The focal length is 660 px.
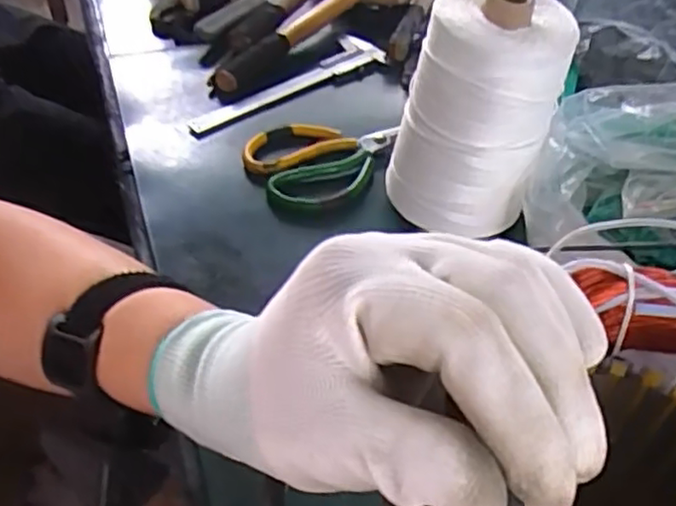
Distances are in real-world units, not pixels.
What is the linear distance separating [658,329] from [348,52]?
0.55 metres

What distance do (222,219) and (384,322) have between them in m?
0.39

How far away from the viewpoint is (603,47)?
1.898 feet

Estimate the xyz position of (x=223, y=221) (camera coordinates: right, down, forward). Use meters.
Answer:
(-0.092, -0.024, 0.545)

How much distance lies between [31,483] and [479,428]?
1.00 m

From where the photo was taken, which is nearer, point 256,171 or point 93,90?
point 256,171

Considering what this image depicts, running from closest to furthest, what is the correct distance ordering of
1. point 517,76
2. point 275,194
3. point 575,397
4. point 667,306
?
point 575,397 < point 667,306 < point 517,76 < point 275,194

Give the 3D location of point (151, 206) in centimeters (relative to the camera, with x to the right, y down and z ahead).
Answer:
(-15.2, -3.6, 55.1)

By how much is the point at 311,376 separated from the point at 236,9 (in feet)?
2.11

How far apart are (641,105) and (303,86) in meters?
0.32

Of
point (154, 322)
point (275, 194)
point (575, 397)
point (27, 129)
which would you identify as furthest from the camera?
point (27, 129)

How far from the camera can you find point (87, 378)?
0.29 meters

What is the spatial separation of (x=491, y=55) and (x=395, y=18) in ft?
1.17

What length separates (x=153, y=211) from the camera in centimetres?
54.9

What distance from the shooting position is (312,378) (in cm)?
18.9

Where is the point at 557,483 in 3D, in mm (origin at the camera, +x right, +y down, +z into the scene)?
(52, 55, 151)

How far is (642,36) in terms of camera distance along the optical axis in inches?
22.00

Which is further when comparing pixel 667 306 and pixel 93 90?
pixel 93 90

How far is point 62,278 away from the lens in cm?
30.8

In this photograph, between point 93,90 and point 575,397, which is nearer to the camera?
point 575,397

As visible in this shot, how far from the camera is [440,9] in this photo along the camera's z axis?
18.07 inches

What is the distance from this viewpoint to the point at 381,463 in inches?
6.62

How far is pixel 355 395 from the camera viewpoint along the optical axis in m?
0.18
